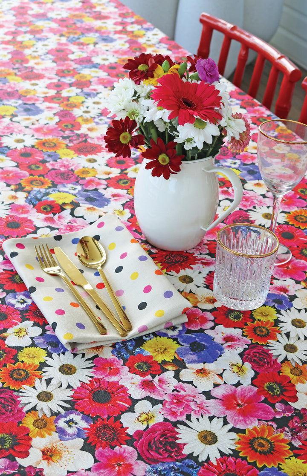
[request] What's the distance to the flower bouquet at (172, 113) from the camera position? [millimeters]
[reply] From the viewpoint of this photo, the flower bouquet at (172, 113) is 951 millimeters away.
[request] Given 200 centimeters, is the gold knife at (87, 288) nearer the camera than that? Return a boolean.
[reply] True
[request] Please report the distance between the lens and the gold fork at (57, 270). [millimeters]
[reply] The estimated depth of the gold fork at (57, 270) from the camera is 1048 millimeters.
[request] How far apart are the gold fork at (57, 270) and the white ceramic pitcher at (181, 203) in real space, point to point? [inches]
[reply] The distance of the gold fork at (57, 270) from the white ceramic pitcher at (181, 203) is about 8.3 inches.
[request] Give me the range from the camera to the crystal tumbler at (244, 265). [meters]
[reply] In camera coordinates, the crystal tumbler at (244, 265) has a depth of 0.977 meters.
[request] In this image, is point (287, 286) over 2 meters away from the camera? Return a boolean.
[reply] False
